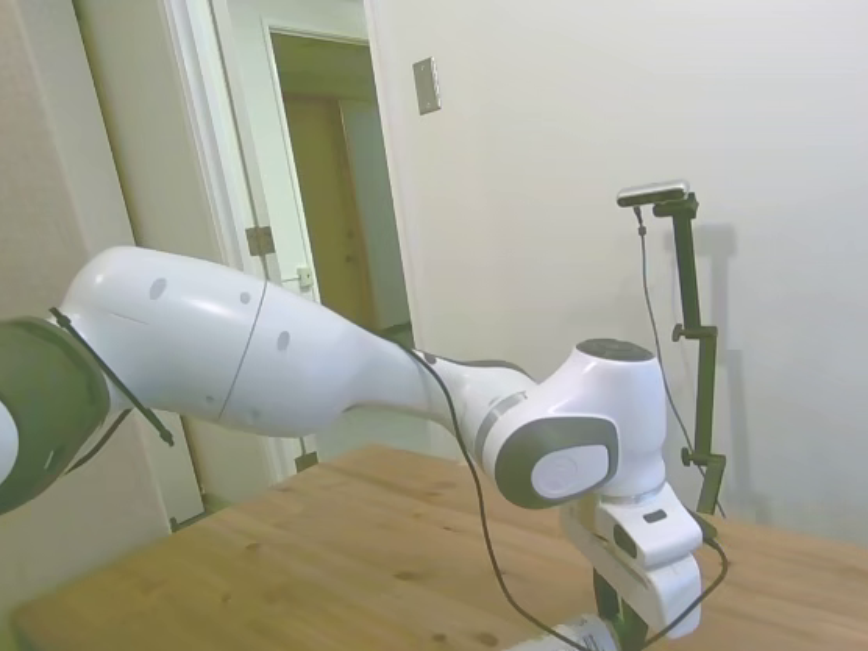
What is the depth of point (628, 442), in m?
0.534
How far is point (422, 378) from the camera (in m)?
0.576
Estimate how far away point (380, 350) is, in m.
0.539
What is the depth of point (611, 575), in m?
0.615
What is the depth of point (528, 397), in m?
0.524
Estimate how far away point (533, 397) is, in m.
0.521
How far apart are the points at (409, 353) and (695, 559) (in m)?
0.311
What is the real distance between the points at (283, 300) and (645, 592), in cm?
40.4
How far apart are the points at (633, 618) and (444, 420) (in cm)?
27.5
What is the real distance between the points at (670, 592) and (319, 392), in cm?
34.3
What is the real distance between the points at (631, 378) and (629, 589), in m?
0.211
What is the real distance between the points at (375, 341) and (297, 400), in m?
0.132
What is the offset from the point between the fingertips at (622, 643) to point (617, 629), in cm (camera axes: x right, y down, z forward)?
-0.3, -1.1, 0.9
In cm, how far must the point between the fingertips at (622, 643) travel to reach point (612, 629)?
1.6
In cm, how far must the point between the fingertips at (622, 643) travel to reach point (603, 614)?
3.7
